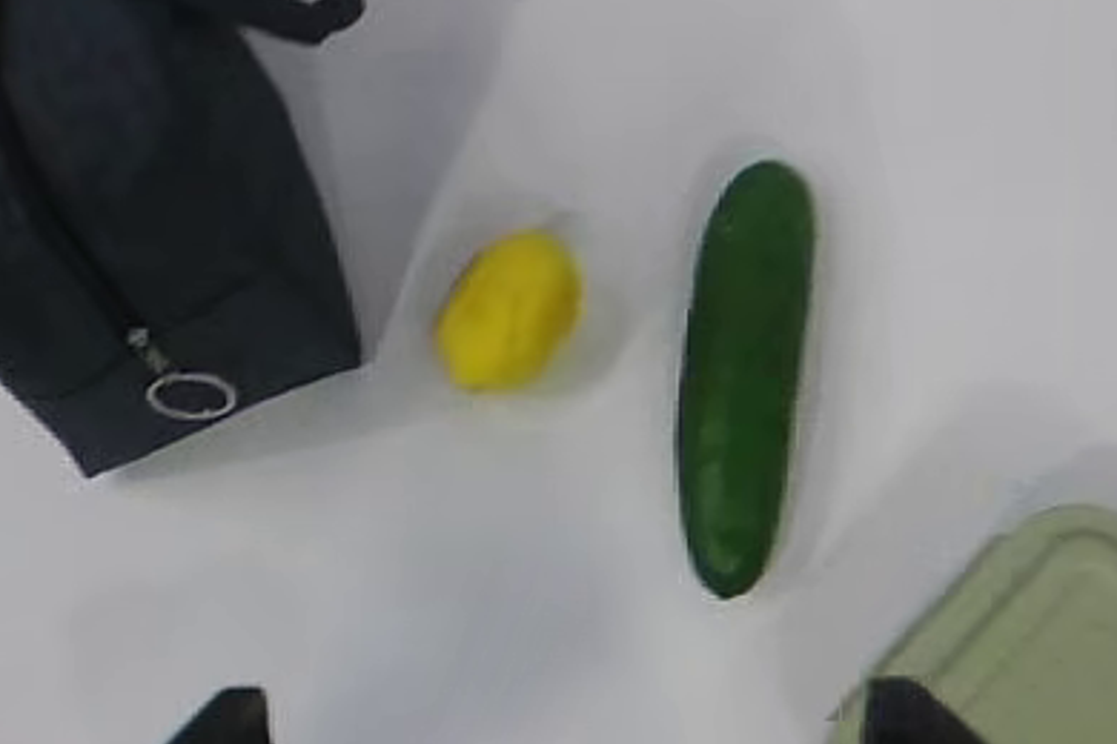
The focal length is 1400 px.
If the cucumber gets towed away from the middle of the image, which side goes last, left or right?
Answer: Left.
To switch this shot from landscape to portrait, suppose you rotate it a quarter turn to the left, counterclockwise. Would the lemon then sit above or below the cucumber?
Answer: Below.
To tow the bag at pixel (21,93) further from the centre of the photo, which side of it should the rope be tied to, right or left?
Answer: Left.
